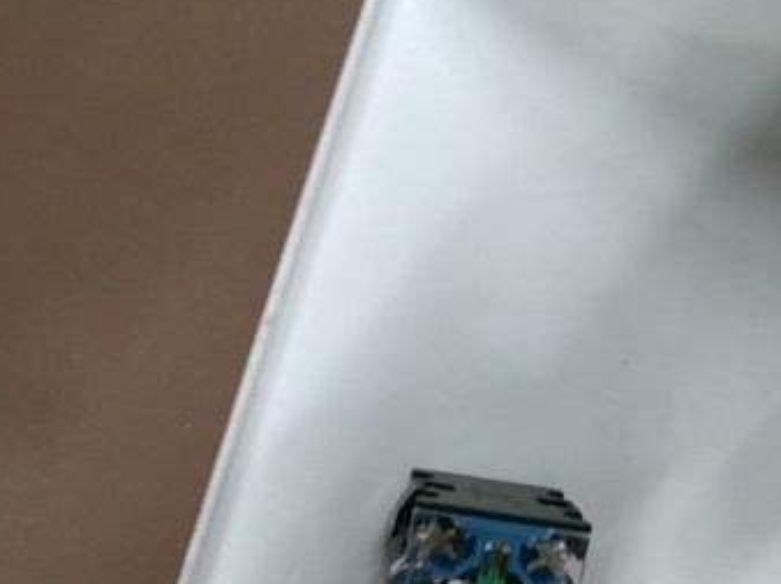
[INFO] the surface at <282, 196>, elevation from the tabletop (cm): 0.0
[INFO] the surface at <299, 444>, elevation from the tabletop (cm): 22.4
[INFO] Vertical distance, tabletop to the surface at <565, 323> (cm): 21.3
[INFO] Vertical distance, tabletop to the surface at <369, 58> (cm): 22.7
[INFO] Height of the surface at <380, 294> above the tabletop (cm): 22.3
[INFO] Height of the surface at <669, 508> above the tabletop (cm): 21.1
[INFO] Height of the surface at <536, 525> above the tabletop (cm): 23.1
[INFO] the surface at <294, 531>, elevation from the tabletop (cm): 22.2
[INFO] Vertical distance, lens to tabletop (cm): 39.6
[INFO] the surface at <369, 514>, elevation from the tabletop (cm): 21.7
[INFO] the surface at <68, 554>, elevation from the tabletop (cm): 0.0
